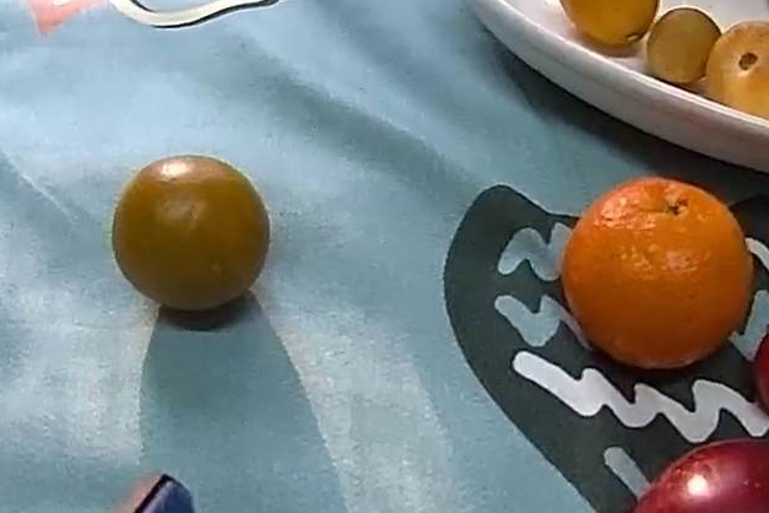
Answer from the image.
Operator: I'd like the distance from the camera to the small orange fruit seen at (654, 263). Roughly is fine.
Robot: 16 cm
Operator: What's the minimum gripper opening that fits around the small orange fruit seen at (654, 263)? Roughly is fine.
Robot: 4 cm
